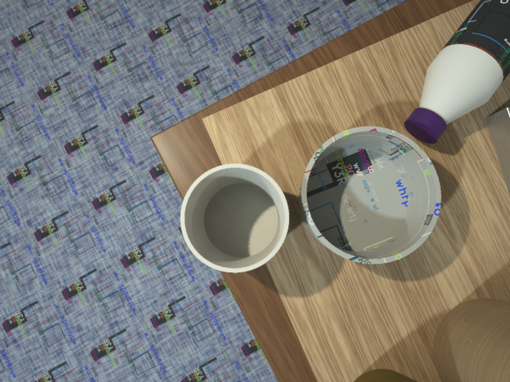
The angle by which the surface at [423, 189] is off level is 87 degrees.
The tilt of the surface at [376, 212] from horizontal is 0 degrees.
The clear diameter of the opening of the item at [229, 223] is 7.0 centimetres.
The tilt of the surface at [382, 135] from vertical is 5 degrees.
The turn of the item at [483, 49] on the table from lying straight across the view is 52 degrees.
